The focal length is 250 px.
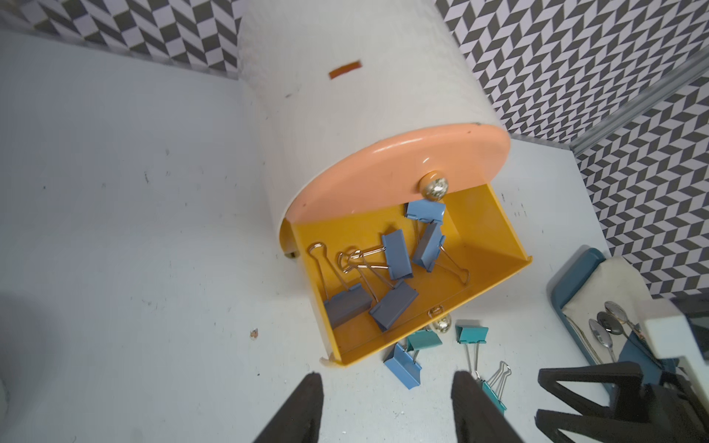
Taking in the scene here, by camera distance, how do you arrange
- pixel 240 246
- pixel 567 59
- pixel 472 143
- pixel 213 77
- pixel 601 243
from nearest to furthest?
pixel 472 143, pixel 240 246, pixel 213 77, pixel 567 59, pixel 601 243

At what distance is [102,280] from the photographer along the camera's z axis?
276 mm

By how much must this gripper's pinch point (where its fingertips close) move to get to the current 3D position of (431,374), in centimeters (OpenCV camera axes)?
(8.3, 13.7, 26.9)

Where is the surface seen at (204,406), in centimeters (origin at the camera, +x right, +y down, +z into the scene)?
(-18.8, 17.4, 27.1)

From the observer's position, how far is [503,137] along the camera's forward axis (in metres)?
0.191

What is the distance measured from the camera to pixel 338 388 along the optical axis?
31.9 centimetres

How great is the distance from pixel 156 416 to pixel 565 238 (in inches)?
29.34

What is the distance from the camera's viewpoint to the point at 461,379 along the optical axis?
82 millimetres

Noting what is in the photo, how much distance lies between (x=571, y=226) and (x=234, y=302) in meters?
0.700

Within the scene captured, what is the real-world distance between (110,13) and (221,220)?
297mm

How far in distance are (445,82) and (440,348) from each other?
0.337 metres

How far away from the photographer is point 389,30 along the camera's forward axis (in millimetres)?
175

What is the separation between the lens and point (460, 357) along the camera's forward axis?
38.7 centimetres

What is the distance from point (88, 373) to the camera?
0.821 ft

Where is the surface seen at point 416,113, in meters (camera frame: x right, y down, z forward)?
(0.027, -0.073, 0.156)

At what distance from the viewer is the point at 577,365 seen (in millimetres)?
456

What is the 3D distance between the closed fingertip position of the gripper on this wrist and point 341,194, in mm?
117

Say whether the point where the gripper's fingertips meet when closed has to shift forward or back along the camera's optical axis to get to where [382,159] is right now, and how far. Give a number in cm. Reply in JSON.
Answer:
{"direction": "forward", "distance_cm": 6.3}

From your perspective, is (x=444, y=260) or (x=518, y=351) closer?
(x=444, y=260)

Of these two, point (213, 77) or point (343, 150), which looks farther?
point (213, 77)

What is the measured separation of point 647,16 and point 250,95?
26.09 inches

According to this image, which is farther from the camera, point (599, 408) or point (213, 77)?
point (213, 77)

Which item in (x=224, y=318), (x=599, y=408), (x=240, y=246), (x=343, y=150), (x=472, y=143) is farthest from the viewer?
(x=240, y=246)

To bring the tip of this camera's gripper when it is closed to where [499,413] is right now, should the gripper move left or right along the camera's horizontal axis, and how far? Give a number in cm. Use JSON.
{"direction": "right", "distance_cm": 3.3}

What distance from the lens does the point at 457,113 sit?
16.5 centimetres

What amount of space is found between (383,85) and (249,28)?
0.135 meters

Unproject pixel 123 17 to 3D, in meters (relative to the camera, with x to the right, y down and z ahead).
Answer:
(-0.341, -0.279, 0.338)
